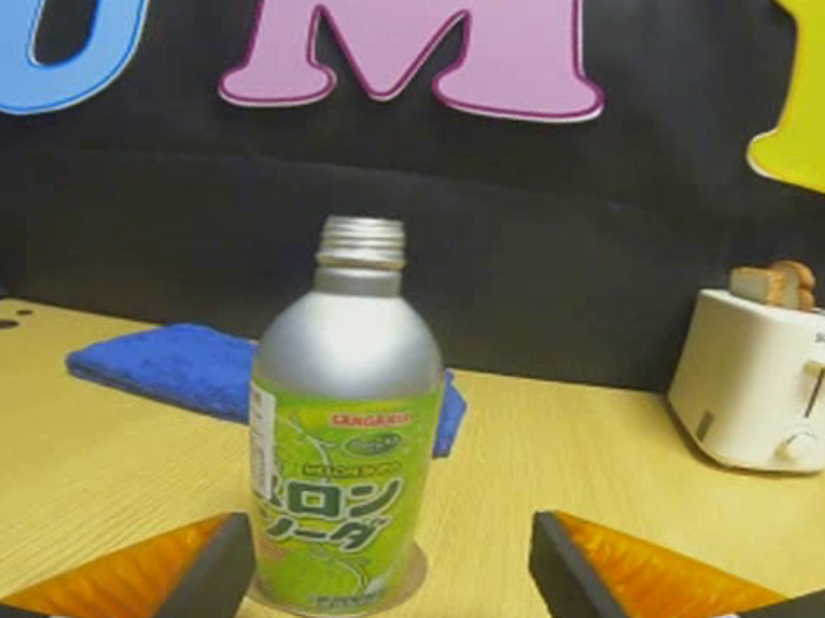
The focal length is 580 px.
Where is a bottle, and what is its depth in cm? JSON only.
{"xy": [346, 447], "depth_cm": 17.9}
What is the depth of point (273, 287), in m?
0.620
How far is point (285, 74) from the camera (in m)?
0.514
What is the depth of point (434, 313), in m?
0.587
